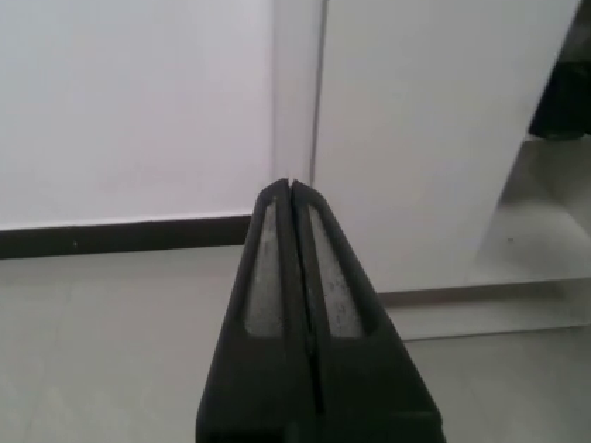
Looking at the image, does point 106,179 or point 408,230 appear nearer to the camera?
point 408,230

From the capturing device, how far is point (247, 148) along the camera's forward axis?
2.307 ft

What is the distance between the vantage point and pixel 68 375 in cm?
61.7

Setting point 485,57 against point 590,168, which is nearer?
point 485,57

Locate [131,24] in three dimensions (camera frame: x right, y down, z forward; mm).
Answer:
(-210, -253, 567)

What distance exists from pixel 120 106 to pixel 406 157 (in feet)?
1.32

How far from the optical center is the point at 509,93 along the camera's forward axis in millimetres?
449

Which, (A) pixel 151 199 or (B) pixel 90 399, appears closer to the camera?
(B) pixel 90 399

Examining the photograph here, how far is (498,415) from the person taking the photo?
0.64m

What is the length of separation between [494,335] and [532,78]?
436 millimetres

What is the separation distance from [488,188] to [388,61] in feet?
0.68

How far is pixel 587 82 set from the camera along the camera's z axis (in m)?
0.60

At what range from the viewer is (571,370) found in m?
0.70

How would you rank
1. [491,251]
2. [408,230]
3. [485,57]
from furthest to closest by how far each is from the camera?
[491,251] > [408,230] > [485,57]

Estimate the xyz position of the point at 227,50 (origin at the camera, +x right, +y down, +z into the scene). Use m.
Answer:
(-0.092, -0.230, 0.607)

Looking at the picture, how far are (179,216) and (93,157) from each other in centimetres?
16.7

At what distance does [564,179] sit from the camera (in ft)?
2.40

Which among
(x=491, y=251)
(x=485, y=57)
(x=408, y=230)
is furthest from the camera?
(x=491, y=251)

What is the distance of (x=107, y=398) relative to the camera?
601 mm

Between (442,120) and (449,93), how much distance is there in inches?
1.09

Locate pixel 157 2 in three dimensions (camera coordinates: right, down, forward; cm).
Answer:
(-17.4, -27.5, 55.6)

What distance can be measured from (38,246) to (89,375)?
0.824 ft

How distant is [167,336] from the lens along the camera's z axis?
67.5cm
